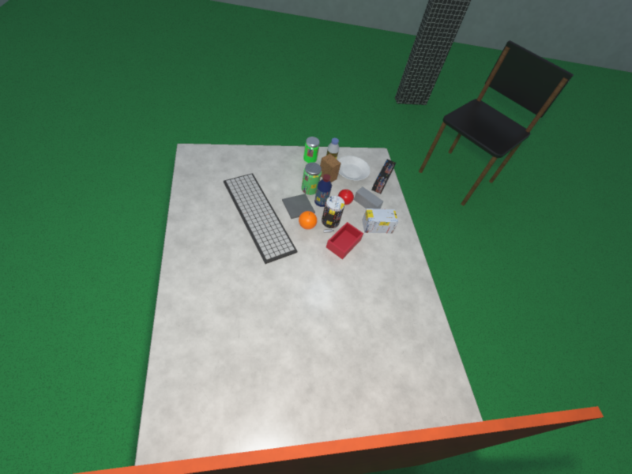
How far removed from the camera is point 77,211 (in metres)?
2.08

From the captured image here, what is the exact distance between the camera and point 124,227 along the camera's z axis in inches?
81.35

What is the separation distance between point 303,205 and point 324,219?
4.90 inches

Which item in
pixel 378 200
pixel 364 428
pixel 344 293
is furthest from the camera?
pixel 378 200

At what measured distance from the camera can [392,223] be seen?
4.747 ft

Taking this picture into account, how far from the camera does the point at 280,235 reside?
1.40 metres

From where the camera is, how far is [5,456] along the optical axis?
139.8cm

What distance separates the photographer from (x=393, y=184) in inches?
65.78

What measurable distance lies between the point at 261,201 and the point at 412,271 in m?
0.65

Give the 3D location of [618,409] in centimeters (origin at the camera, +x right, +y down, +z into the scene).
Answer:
(150.5, 85.7, 183.6)

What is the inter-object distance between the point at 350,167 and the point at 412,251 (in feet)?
1.62

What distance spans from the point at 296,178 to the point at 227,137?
1.24 m

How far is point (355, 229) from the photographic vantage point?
1.43 m

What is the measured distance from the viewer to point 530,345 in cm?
197.8

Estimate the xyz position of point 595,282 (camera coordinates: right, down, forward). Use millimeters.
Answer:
(1736, 282, 2299)

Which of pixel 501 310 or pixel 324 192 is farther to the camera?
pixel 501 310

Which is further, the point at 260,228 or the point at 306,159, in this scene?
the point at 306,159
